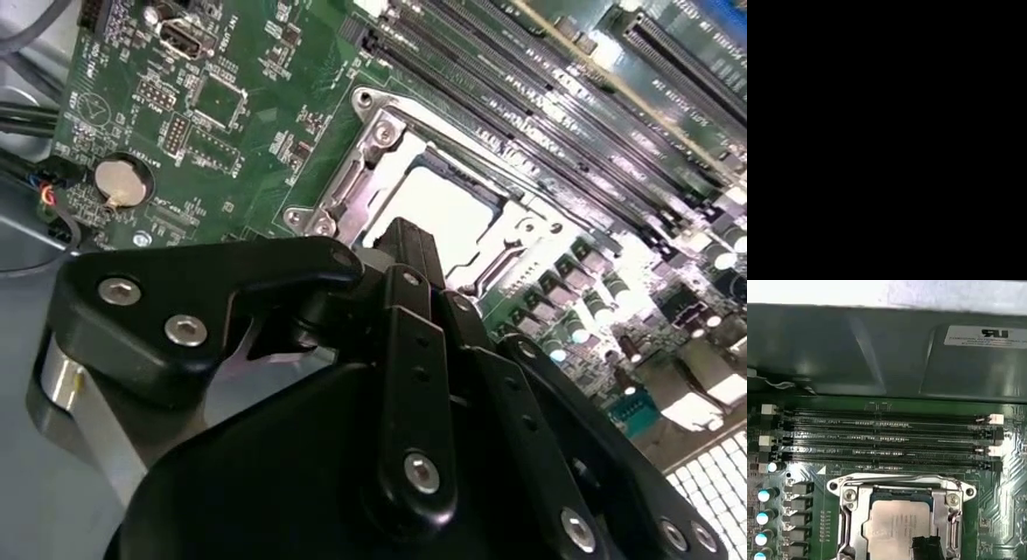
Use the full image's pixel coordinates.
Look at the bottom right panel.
Let me know the depth of point [855, 478]. [mm] Leave out the unit. -> 200
What's the range from the camera to point [1004, 445] (mm)? Leave out the unit. -> 196
Along the viewing direction, how far away is point [766, 384] (mm)? Leave out the unit. -> 191
Say the depth of point [997, 438]. [mm] Leave out the unit. -> 182
